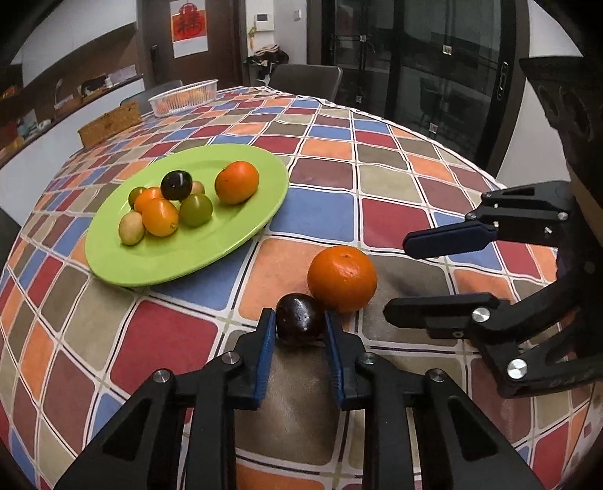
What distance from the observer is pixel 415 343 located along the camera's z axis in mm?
122

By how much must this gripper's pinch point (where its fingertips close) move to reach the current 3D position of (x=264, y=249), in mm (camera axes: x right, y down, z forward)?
(-25, -40, 41)

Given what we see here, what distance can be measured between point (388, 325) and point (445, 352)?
0.044 m

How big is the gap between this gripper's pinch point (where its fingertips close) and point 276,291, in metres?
0.026

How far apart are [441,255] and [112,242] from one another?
0.265 m

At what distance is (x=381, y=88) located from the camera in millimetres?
1186

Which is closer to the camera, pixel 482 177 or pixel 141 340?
pixel 141 340

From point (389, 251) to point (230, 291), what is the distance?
12.2 cm

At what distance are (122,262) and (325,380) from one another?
0.561ft

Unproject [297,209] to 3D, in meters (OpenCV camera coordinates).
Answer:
(-0.002, -0.042, 0.204)

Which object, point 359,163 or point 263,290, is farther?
point 359,163

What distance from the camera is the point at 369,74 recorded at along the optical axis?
1186mm

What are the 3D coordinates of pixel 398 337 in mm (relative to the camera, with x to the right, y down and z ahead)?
(60, 49, 125)

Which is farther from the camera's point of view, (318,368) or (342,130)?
(342,130)

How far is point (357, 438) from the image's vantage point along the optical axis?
0.088 metres

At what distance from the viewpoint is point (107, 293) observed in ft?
0.468

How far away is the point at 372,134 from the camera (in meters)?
0.354

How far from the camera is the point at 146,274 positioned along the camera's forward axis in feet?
0.440

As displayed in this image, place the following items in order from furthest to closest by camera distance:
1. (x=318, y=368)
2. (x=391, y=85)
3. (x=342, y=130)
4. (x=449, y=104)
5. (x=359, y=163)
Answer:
(x=391, y=85) → (x=449, y=104) → (x=342, y=130) → (x=359, y=163) → (x=318, y=368)

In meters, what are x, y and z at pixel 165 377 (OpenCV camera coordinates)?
(-0.047, 0.043, 0.063)

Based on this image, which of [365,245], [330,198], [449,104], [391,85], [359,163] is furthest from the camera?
[391,85]

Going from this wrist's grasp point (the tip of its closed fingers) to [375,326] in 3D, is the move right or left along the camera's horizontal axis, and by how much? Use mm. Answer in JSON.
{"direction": "right", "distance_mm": 46}

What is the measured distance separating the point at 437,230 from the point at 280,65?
90.9cm

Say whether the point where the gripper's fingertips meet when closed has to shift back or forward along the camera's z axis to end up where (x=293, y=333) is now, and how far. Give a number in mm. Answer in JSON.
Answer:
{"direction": "back", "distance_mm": 18}

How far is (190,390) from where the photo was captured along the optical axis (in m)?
0.065

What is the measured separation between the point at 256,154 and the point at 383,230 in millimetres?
164

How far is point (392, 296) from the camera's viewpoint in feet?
0.475
